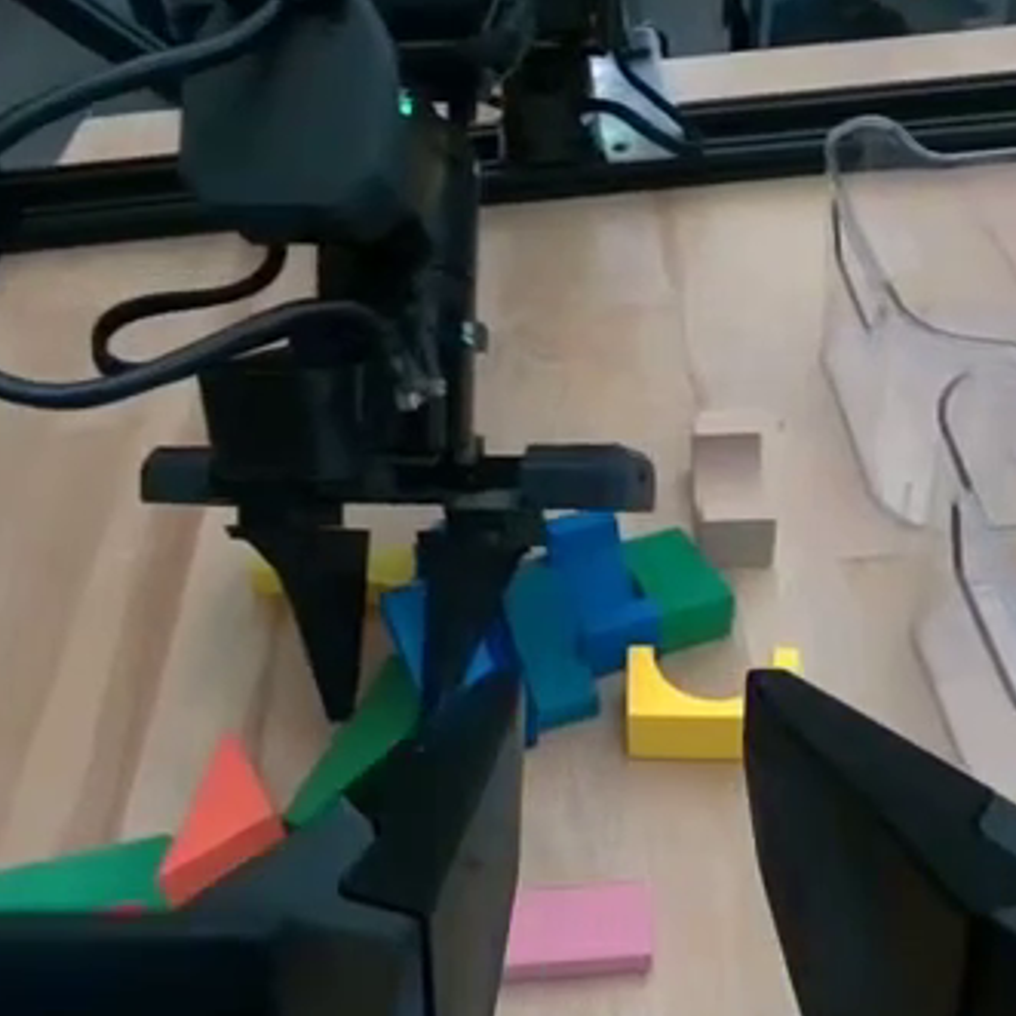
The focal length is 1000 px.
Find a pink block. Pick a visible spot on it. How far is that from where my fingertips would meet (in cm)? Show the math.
Where the fingertips would meet: pixel (641, 705), depth ≈ 10.9 cm
Pink block: pixel (578, 931), depth ≈ 31.0 cm
Ahead = object depth - fingertip depth = 31.0 - 10.9 = 20.1 cm
Right of the fingertips ≈ 0.0 cm
Down from the fingertips ≈ 10.5 cm
Distance = sqrt(ahead^2 + right^2 + down^2) = sqrt(20.1^2 + 0.0^2 + 10.5^2) = 22.7 cm
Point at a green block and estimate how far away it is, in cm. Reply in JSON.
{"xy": [673, 575], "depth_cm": 39.0}
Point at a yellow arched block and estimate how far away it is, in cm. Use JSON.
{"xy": [689, 729], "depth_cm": 34.3}
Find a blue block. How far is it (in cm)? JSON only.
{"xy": [557, 679], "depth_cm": 37.0}
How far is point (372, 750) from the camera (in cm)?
36.0
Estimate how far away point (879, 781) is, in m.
0.08
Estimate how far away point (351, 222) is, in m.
0.27
